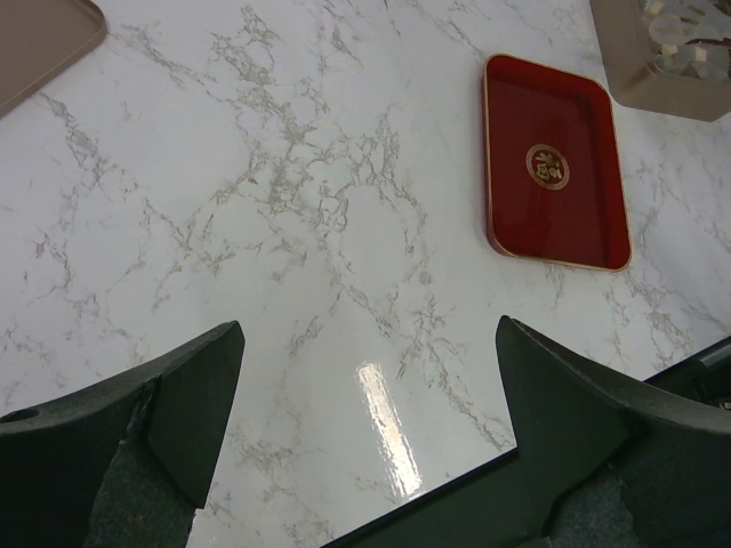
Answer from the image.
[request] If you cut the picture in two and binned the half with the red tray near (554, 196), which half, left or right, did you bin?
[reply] Right
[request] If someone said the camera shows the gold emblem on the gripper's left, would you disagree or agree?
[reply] Disagree
